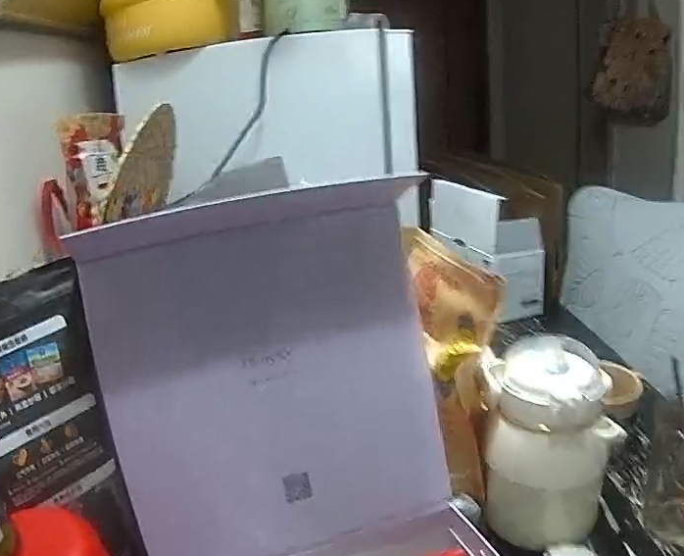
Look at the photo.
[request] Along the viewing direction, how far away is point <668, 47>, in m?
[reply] Close to 1.84 m.
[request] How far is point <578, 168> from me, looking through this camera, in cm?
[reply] Roughly 306 cm from the viewpoint.
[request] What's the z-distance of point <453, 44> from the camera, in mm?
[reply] That's 3747 mm.
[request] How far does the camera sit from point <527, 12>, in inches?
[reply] Around 130 in.
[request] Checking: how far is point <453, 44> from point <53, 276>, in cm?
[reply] It comes to 383 cm.
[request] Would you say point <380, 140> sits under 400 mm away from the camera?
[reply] Nope
